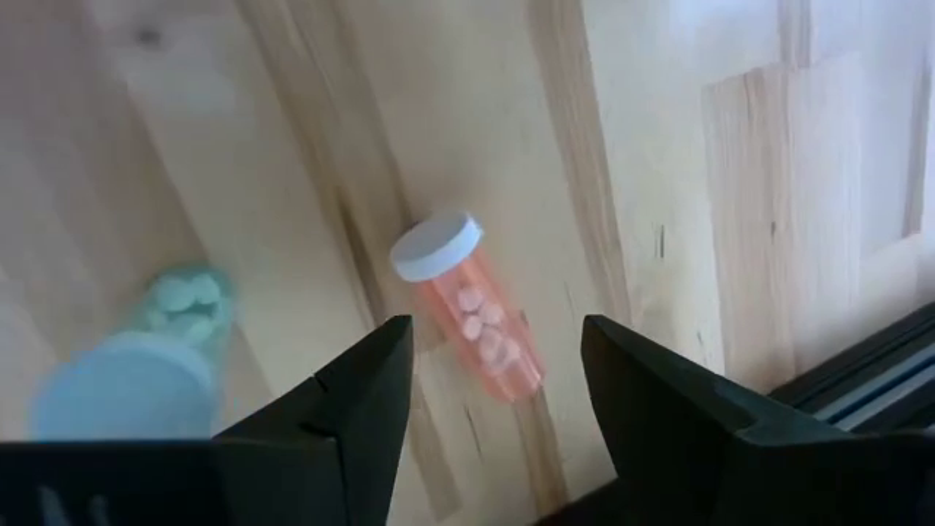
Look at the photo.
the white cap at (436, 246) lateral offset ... 20 millimeters left
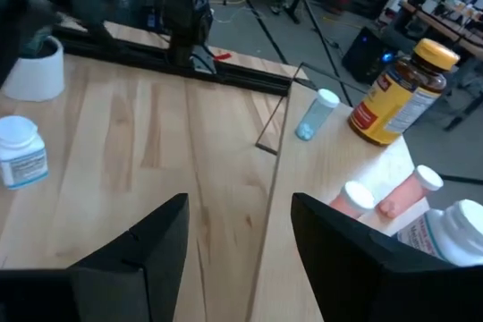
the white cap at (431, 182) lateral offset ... 197 millimeters right
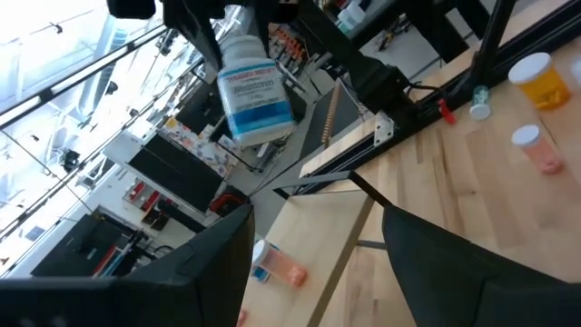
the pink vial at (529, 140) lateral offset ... 240 millimeters right
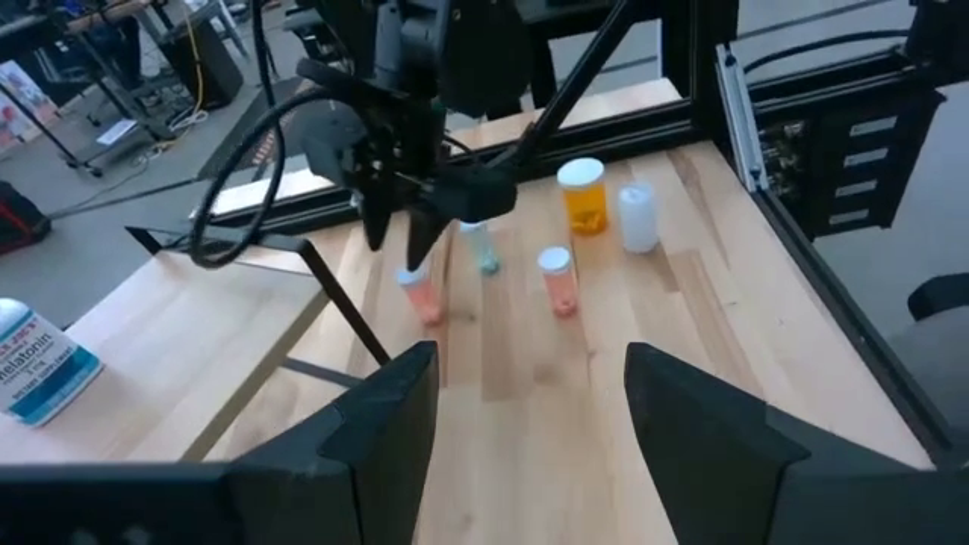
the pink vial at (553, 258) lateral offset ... 41 millimeters right
